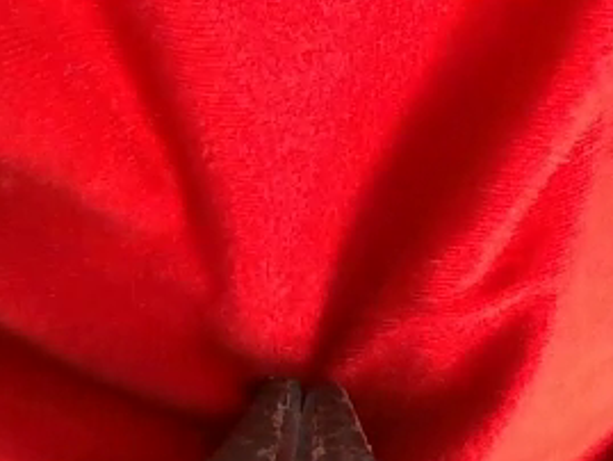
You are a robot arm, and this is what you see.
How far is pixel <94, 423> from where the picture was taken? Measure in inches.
approximately 5.7 inches

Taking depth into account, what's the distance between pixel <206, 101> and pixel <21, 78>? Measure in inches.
approximately 1.0 inches

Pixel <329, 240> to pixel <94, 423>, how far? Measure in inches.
approximately 1.9 inches

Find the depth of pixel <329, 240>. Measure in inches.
approximately 5.7 inches

